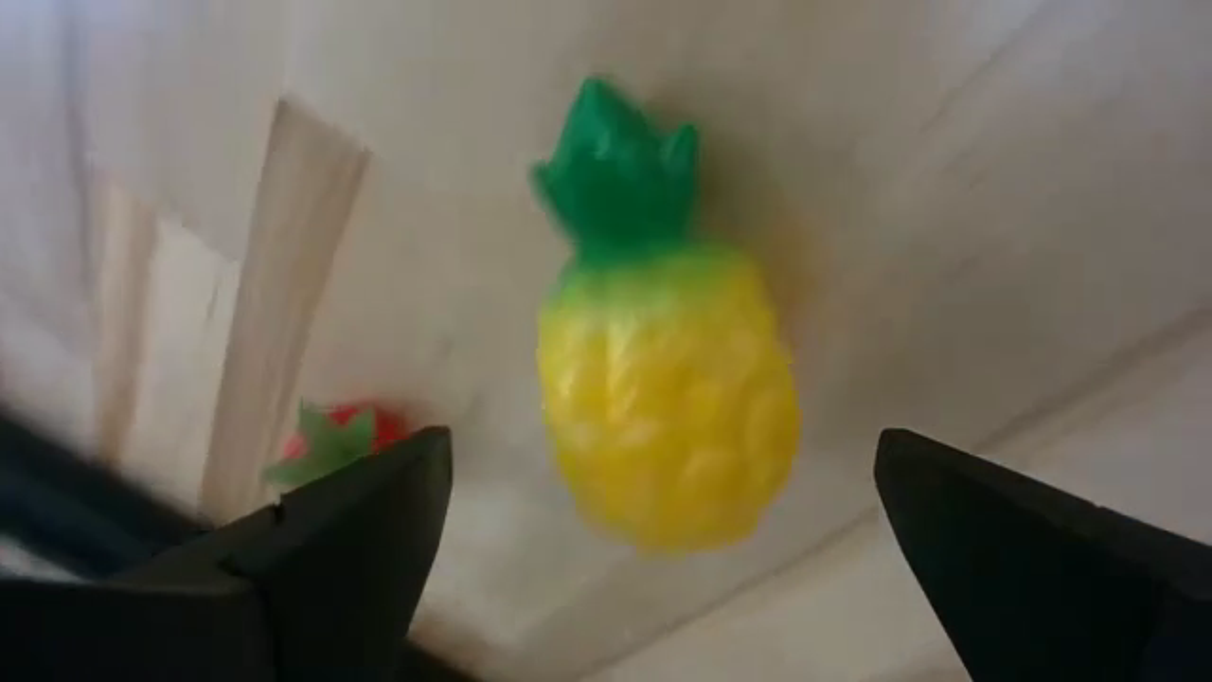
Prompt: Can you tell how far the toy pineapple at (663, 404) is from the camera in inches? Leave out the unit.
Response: 4.0

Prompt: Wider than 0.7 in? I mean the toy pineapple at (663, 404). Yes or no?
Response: Yes.

